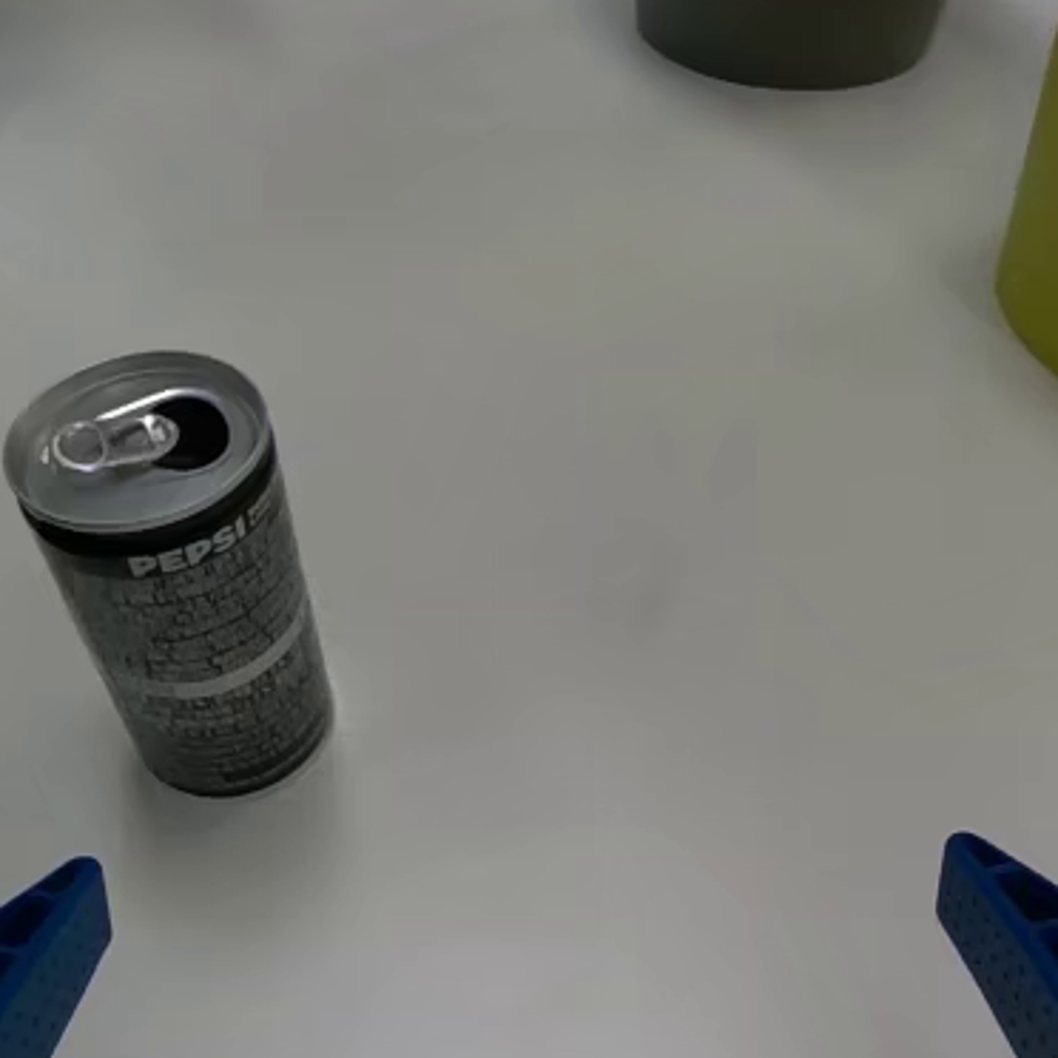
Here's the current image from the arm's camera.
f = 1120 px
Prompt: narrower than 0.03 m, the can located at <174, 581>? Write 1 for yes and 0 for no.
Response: 0

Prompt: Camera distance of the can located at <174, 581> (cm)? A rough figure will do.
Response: Somewhere near 22 cm.

